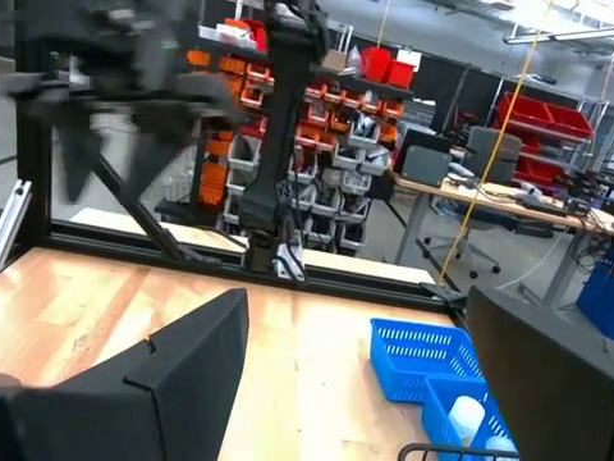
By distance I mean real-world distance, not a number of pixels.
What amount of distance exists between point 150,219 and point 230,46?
2038mm

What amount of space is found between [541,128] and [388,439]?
4.999m

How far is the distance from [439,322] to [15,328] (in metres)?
0.632

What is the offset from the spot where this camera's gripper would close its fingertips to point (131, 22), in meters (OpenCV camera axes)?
(-0.132, -0.160, 0.170)

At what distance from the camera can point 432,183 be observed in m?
2.303

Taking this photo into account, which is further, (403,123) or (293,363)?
(403,123)

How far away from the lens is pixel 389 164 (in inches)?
92.76

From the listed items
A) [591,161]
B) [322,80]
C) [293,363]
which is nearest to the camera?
[293,363]

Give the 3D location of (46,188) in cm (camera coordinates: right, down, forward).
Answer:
(-40.5, -6.5, 64.5)

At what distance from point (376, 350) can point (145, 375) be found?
53.8 centimetres

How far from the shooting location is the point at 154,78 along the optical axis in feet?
1.002

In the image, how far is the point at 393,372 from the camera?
19.48 inches

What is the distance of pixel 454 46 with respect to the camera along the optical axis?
4.711 m

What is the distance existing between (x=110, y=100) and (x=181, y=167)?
2.717 metres

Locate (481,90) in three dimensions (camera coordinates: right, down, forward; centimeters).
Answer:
(208.6, -167.0, 482.3)

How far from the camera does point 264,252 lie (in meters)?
0.706

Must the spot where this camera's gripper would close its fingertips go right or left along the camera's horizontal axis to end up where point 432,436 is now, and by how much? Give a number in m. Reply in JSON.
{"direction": "right", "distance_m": 0.133}

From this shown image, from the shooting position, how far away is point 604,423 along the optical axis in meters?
0.060

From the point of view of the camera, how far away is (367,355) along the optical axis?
0.601 m

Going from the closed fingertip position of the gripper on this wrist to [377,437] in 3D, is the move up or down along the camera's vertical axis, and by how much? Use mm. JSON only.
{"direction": "down", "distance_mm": 217}

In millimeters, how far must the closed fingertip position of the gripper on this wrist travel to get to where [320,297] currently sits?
622

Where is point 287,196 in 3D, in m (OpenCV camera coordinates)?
(-0.031, -0.055, 0.668)

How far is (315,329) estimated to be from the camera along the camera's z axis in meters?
0.629

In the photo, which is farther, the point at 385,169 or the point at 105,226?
the point at 385,169

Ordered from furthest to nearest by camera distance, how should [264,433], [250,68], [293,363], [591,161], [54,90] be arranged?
[591,161] > [250,68] > [293,363] > [264,433] > [54,90]

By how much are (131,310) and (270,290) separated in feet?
0.742
